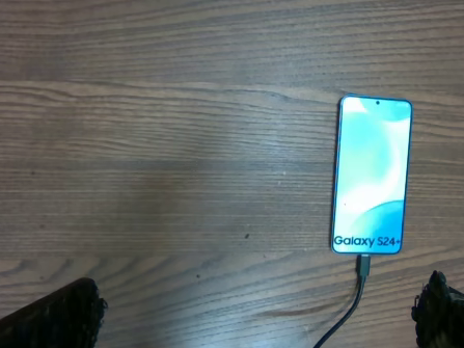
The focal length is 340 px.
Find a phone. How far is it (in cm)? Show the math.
Location: (374, 117)
Edges: (364, 253), (377, 97)
Apparent span = sqrt((377 - 364)^2 + (253 - 97)^2) = 157 px
Real span: about 15.7 cm
Depth = focal length * real span / apparent span = 340 * 15.7 / 157 = 34.0 cm
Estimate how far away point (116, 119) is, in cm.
31.0
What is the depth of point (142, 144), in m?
0.315
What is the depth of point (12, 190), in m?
0.302
